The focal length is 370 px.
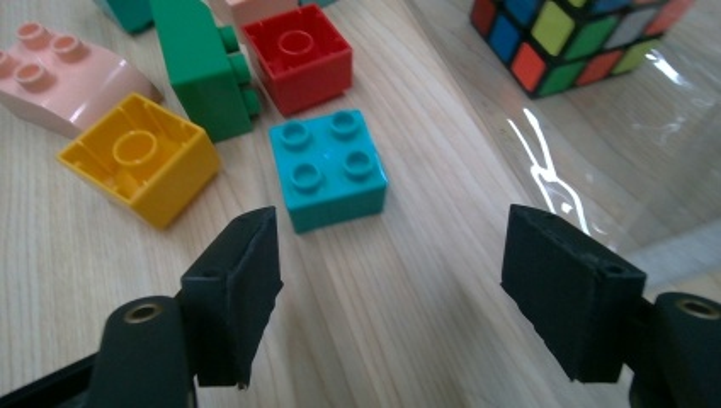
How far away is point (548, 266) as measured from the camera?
0.076 metres

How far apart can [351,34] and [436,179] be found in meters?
0.085

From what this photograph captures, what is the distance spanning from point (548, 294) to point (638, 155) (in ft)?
0.339

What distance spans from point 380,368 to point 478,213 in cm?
6.1

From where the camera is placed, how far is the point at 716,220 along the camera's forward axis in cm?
12.9

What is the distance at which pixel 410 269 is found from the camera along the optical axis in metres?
0.119

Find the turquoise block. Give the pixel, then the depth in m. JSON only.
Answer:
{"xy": [329, 169], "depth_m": 0.114}

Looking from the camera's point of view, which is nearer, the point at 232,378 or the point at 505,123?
the point at 232,378

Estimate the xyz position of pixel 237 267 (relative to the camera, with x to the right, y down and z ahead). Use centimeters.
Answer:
(-2.2, 1.1, 6.6)

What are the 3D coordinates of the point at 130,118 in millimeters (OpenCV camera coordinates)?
(-76, -28, 122)

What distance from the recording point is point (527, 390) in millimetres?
104

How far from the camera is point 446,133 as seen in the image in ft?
0.478

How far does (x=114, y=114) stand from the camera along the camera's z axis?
118 mm

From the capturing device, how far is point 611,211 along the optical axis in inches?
5.16

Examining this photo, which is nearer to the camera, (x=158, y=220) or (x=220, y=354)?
(x=220, y=354)

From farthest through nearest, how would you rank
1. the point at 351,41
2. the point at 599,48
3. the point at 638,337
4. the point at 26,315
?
1. the point at 351,41
2. the point at 599,48
3. the point at 26,315
4. the point at 638,337

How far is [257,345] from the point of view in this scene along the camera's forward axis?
2.94 inches

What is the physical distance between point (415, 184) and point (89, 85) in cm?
12.1
